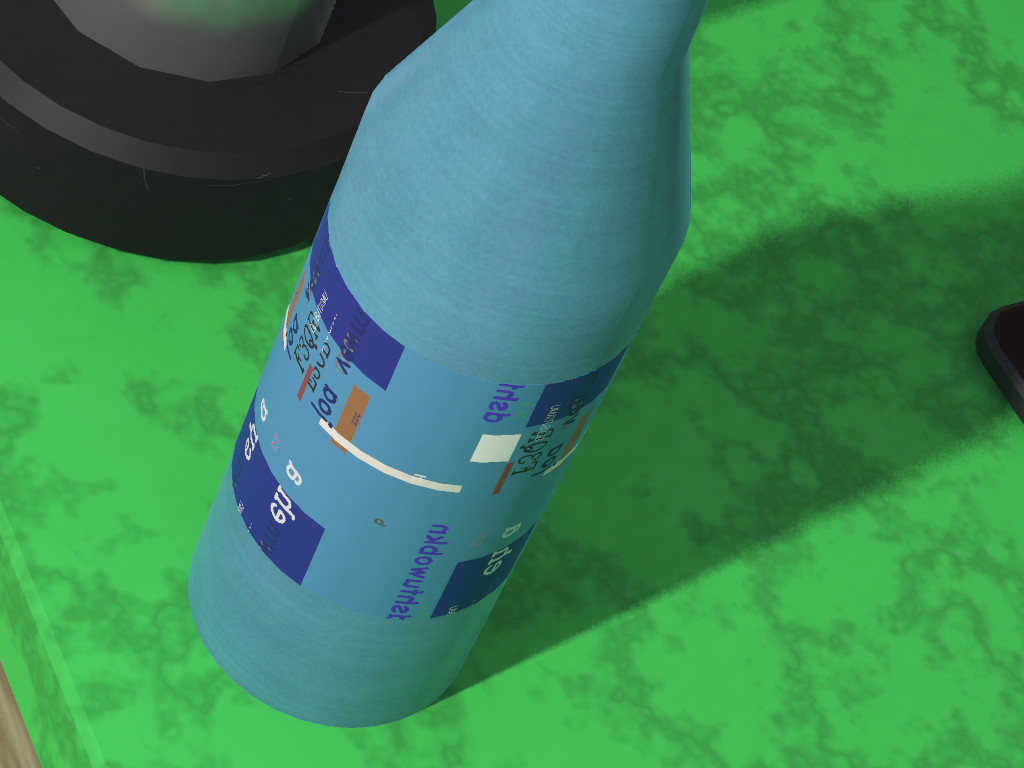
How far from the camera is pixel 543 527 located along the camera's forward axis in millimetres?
695

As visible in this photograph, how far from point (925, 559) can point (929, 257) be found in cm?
9.1

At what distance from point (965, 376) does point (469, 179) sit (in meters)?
0.252

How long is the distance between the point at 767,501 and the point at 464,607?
0.378 feet

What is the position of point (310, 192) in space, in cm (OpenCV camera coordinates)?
(-4.4, -4.1, 70.3)

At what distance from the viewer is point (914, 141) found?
31.65 inches

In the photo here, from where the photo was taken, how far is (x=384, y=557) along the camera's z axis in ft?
1.980

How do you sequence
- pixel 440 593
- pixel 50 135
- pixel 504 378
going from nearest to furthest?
pixel 504 378
pixel 440 593
pixel 50 135

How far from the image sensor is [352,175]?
0.559 metres

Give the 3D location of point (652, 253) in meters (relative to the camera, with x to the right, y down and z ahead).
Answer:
(0.024, -0.022, 0.552)

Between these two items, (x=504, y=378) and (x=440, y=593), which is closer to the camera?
(x=504, y=378)

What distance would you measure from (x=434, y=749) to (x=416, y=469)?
0.091m

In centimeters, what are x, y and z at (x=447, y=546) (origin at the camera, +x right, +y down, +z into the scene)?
(-1.2, 3.0, 60.2)

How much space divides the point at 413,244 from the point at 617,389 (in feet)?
0.609

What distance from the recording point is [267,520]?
0.614 metres

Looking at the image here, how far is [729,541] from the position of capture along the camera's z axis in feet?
2.323

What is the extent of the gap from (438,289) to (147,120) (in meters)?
0.156

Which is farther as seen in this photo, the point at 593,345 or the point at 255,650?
the point at 255,650

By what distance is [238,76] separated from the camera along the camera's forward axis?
2.296ft

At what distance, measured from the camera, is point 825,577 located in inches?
27.95

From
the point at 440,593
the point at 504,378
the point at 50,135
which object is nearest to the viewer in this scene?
the point at 504,378

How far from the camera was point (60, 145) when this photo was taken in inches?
26.87
